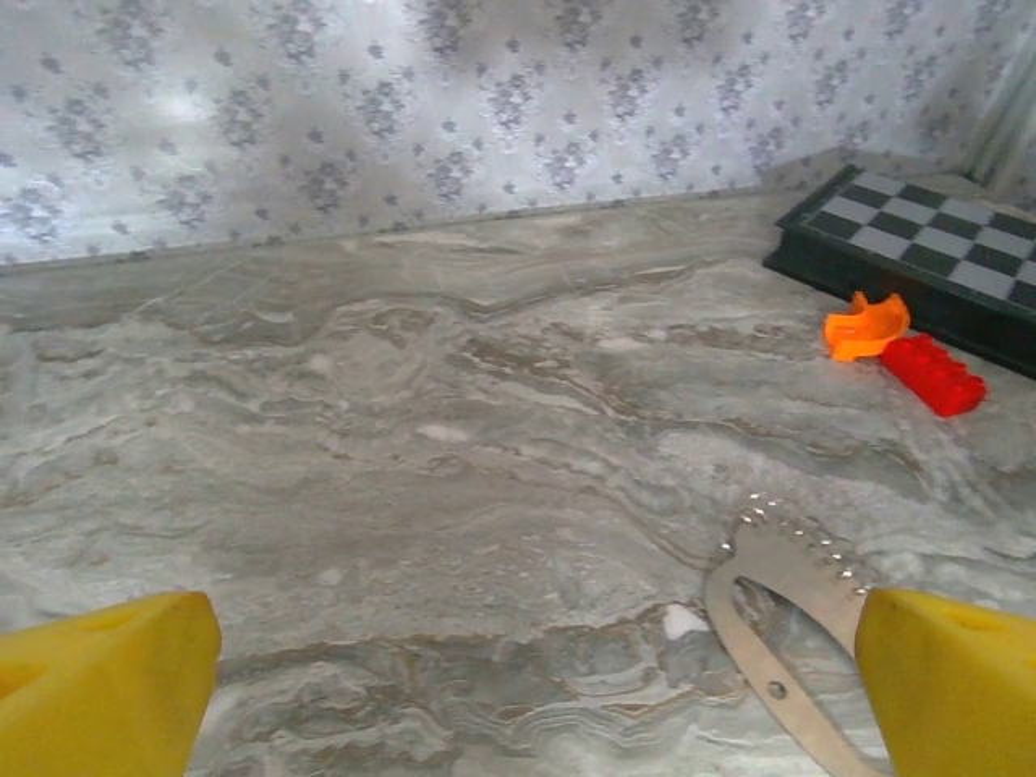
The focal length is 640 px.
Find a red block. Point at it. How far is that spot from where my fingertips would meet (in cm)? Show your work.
Where the fingertips would meet: pixel (534, 628), depth ≈ 9.3 cm
Red block: pixel (944, 384), depth ≈ 43.2 cm
Forward = object depth - fingertip depth = 43.2 - 9.3 = 33.9 cm
Right of the fingertips ≈ 28.6 cm
Down from the fingertips ≈ -3.9 cm
Total distance = sqrt(forward^2 + right^2 + down^2) = sqrt(33.9^2 + 28.6^2 + (-3.9)^2) = 44.5 cm
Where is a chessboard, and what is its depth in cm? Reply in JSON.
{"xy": [871, 233], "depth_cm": 53.5}
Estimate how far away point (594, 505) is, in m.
0.365
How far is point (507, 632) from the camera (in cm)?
30.8
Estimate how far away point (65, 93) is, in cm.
46.7
